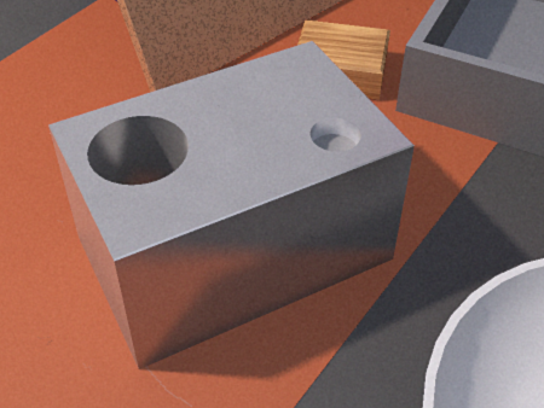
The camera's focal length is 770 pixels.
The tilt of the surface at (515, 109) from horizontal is 90°.
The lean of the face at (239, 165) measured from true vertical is 90°.
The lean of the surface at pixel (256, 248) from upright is 0°.
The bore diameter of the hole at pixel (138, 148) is 3.5 cm.
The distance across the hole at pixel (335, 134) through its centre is 1.7 cm.
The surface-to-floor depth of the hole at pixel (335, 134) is 0.8 cm.
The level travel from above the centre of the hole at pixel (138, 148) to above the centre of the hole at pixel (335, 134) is 6.8 cm.
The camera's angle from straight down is 43°.
